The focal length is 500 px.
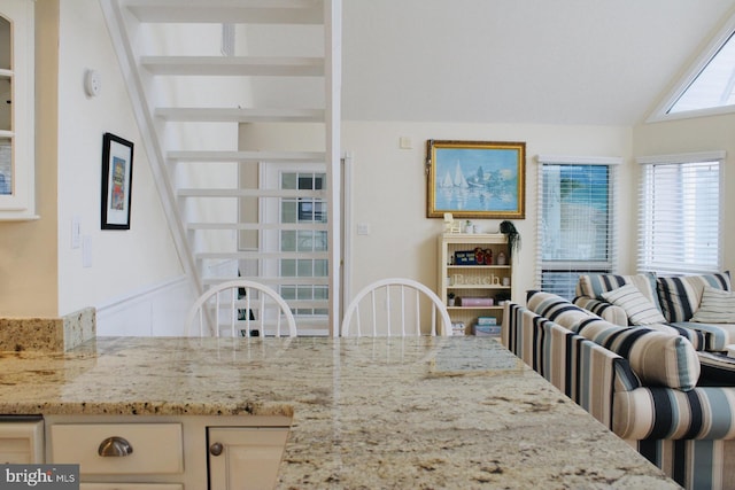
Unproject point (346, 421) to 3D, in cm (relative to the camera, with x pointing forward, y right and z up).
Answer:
(104, -4, -37)

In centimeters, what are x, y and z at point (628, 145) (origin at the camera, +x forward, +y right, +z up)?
(536, 281, 107)

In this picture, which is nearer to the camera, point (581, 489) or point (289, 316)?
point (581, 489)

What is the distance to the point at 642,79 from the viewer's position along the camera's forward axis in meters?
4.84

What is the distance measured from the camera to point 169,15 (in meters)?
2.12

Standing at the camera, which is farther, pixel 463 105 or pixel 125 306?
pixel 463 105

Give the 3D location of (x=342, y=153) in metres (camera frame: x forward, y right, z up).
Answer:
(5.08, -0.25, 0.94)

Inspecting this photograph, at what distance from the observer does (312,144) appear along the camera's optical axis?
201 inches

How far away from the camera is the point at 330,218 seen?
2486 mm

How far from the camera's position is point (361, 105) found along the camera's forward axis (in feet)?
16.2

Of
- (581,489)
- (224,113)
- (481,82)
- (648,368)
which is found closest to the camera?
(581,489)

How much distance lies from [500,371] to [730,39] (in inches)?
193

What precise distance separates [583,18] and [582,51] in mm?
330

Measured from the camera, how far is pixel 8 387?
4.18 ft

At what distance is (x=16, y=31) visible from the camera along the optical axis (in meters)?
1.50

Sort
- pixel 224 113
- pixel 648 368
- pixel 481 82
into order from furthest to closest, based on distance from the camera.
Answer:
pixel 481 82
pixel 224 113
pixel 648 368

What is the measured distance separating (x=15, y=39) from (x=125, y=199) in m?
0.70

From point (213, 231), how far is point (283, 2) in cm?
179

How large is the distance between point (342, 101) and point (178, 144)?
254 cm

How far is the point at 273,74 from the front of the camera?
2.26 m

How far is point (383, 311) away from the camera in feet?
17.3

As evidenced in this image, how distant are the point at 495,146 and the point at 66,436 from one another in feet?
15.5

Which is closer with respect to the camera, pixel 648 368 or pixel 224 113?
pixel 648 368
